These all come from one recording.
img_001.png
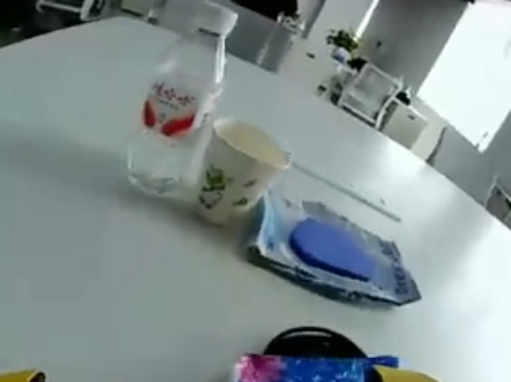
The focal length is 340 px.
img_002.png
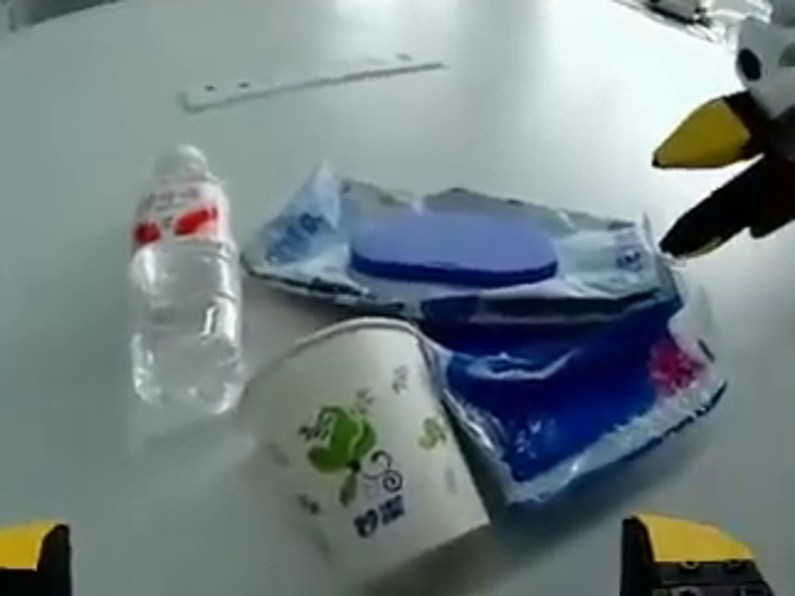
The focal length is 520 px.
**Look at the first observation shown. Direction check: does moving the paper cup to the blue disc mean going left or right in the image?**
right

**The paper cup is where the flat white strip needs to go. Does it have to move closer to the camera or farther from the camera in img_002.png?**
closer

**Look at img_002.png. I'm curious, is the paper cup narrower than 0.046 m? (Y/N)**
N

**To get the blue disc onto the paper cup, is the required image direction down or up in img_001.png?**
up

